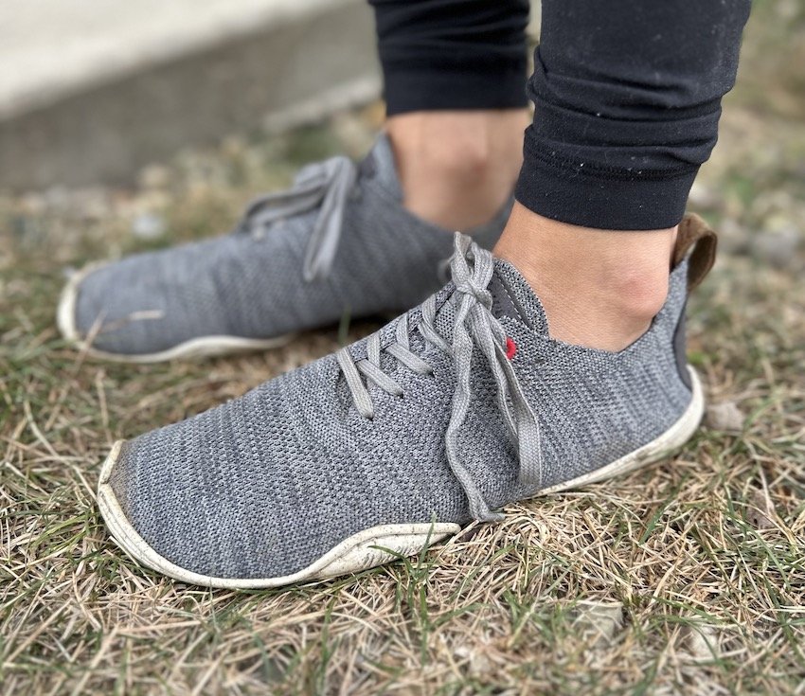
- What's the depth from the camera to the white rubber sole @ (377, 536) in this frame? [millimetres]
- The white rubber sole @ (377, 536) sits about 510 mm away.
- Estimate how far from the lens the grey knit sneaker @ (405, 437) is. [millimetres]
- Its depth is about 515 mm.
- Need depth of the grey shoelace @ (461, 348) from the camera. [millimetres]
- It's roughly 511 mm from the lens.
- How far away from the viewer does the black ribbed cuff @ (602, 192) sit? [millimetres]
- Approximately 491 mm.
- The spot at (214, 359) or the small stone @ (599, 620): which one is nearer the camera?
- The small stone @ (599, 620).
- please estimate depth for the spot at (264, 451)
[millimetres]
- I'd estimate 515 mm.
